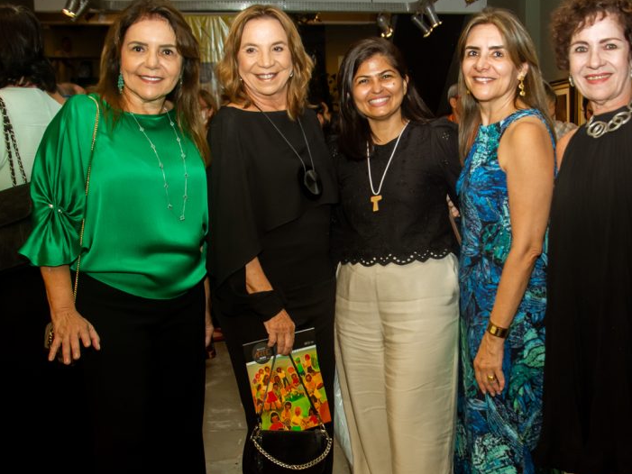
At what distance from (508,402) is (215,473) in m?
1.85

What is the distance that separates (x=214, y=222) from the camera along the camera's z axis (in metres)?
2.34

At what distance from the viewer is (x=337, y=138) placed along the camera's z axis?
266 centimetres

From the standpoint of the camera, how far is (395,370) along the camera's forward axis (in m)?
2.43

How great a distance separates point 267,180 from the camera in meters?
2.41

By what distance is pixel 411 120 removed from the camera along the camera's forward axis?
258 centimetres

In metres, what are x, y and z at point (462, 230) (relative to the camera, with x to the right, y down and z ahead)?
(0.48, -0.02, 2.40)

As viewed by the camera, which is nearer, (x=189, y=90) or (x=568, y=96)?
(x=189, y=90)

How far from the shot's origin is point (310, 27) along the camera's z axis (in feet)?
41.6

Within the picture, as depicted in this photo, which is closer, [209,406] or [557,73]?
[209,406]

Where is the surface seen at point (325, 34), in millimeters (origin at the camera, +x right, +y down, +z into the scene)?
(164, -3470, 12933)

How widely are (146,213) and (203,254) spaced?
0.90 feet

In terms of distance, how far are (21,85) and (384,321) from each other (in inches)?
55.2

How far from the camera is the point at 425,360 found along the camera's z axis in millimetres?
2407

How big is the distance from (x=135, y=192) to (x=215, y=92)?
25.7ft

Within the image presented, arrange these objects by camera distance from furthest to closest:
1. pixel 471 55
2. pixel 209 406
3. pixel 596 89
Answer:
pixel 209 406, pixel 471 55, pixel 596 89

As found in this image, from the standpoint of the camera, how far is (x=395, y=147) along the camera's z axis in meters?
2.51

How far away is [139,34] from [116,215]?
1.78 ft

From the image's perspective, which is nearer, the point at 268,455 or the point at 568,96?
the point at 268,455

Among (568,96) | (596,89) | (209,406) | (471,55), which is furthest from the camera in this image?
(568,96)

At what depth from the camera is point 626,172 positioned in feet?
6.14

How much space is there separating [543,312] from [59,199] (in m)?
1.44

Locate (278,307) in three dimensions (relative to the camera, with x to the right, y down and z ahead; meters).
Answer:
(-0.12, 0.22, 2.37)
